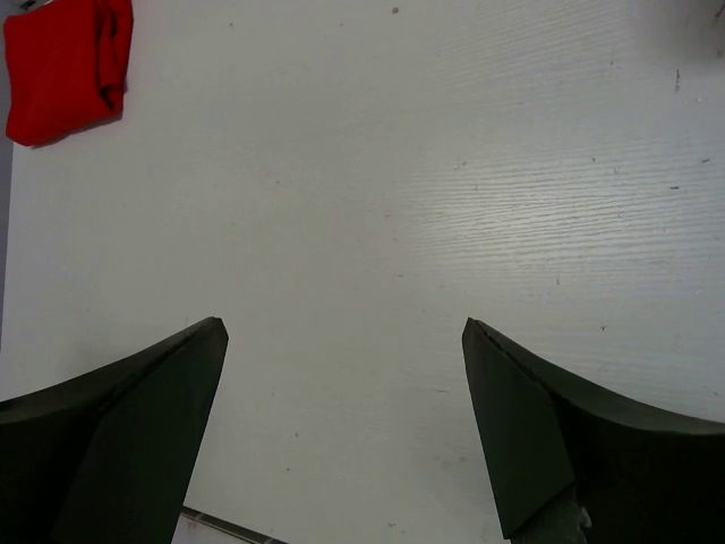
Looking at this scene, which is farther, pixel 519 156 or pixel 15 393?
pixel 15 393

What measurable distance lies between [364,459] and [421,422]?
0.212 feet

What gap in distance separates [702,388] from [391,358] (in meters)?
0.208

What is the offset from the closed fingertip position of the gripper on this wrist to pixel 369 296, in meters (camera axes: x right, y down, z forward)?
(0.012, -0.002, 0.231)

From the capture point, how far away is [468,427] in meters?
0.332

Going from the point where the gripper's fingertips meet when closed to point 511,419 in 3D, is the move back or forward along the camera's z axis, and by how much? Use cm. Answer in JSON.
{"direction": "back", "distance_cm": 4.5}

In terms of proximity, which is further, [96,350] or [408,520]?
[96,350]

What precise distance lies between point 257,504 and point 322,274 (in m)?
0.234

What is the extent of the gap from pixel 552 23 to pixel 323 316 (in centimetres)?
29.2

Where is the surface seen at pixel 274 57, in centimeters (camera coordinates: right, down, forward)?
(-9.0, -22.7, 45.2)

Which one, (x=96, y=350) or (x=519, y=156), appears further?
(x=96, y=350)

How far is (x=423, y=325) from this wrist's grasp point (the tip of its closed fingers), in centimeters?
21.4

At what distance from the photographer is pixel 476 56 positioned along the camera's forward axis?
34.5cm

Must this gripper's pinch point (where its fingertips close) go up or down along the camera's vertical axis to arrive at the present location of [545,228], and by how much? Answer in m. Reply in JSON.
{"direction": "up", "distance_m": 0.052}

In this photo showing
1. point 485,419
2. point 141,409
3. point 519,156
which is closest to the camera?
point 141,409

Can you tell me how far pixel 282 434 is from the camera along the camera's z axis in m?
0.418

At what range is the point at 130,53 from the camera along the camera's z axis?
580 millimetres

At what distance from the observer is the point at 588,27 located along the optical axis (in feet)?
1.002

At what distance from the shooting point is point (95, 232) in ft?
1.959

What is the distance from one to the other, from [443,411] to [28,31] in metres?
0.776

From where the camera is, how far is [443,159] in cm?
35.4

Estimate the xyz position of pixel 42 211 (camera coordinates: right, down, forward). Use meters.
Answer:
(-0.493, -0.104, 0.675)

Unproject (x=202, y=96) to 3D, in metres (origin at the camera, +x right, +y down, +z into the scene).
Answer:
(-0.184, -0.208, 0.504)

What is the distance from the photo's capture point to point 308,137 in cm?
42.4

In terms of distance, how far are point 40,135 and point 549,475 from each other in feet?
2.660

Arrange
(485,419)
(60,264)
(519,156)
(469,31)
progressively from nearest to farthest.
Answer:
(485,419), (519,156), (469,31), (60,264)

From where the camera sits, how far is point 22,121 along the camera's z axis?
658 mm
